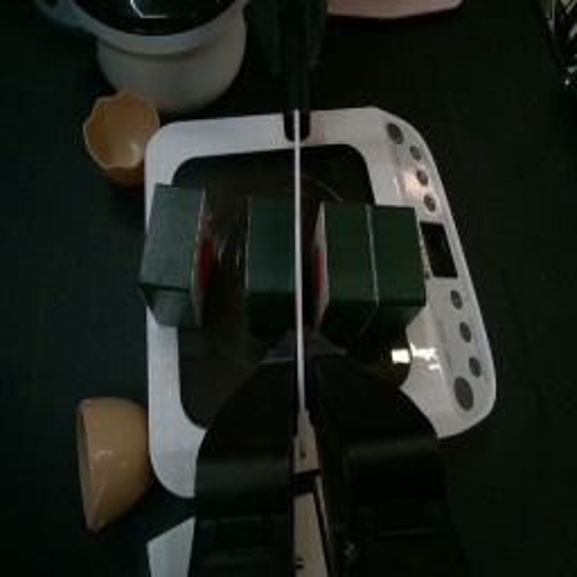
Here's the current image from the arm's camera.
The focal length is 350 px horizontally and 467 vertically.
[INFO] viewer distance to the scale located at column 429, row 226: 8.4 inches
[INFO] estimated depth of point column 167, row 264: 5.7 inches
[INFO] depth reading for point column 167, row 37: 8.0 inches
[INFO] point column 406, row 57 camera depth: 11.4 inches
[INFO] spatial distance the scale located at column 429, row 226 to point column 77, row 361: 8.3 inches
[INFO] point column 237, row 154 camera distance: 8.3 inches
